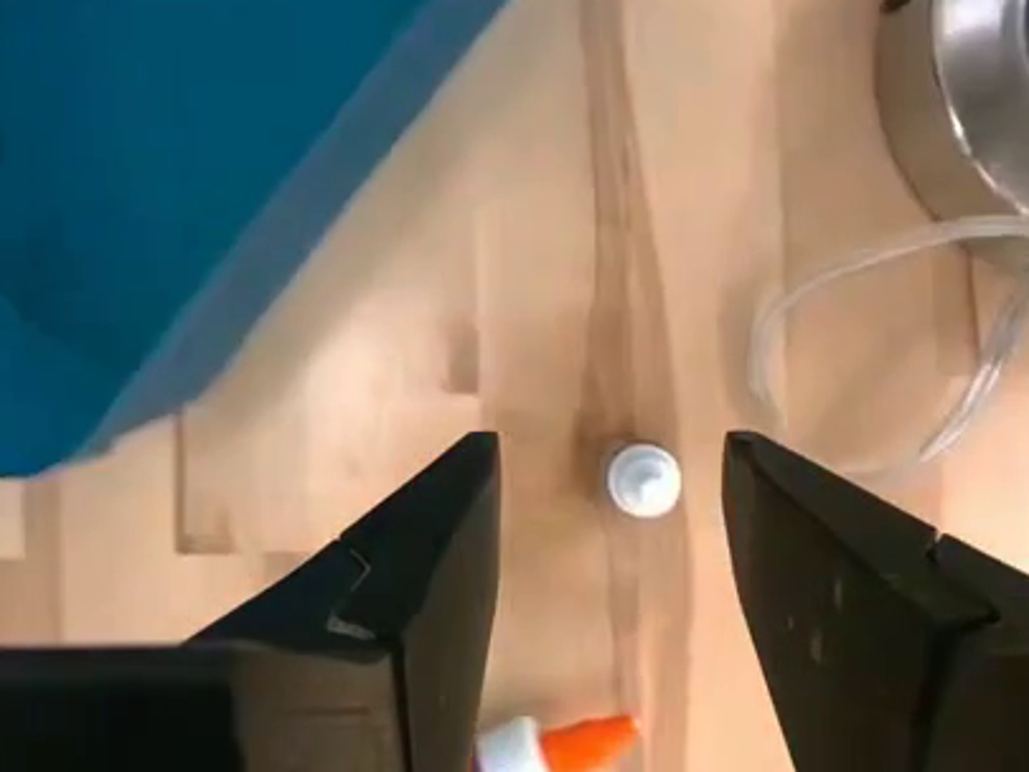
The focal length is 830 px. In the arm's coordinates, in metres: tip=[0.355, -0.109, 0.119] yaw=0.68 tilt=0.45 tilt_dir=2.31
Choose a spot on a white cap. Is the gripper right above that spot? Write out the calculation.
White cap: at (641, 478)
Spot straight below the gripper: (597, 442)
Gap right in the picture ≈ 0.009 m
Gap up in the picture ≈ -0.006 m
Picture right, in the arm's axes = (cos(yaw), sin(yaw)) = (cos(0.68), sin(0.68)) = (0.778, 0.629)
Picture up, in the arm's axes = (-sin(yaw), cos(yaw)) = (-0.629, 0.778)
Move = gap right × picture right + gap up × picture up = 0.009 × (0.778, 0.629) + (-0.006) × (-0.629, 0.778) = (0.011, 0.001) m
New position = tip + move = (0.355, -0.109) + (0.011, 0.001) = (0.366, -0.108) m
Length of the move = √(0.011² + 0.001²) = 0.011 m
Lined up (within 0.02 m)? 0.011 < 0.02, so yes
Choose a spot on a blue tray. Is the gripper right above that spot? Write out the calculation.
Blue tray: at (201, 52)
Spot straight below the gripper: (597, 442)
Gap right in the picture ≈ -0.115 m
Gap up in the picture ≈ 0.112 m
Picture right, in the arm's axes = (cos(yaw), sin(yaw)) = (cos(0.68), sin(0.68)) = (0.778, 0.629)
Picture up, in the arm's axes = (-sin(yaw), cos(yaw)) = (-0.629, 0.778)
Move = gap right × picture right + gap up × picture up = -0.115 × (0.778, 0.629) + 0.112 × (-0.629, 0.778) = (-0.160, 0.015) m
New position = tip + move = (0.355, -0.109) + (-0.160, 0.015) = (0.195, -0.094) m
Length of the move = √((-0.160)² + 0.015²) = 0.161 m
Lined up (within 0.02 m)? 0.161 ≥ 0.02, so no
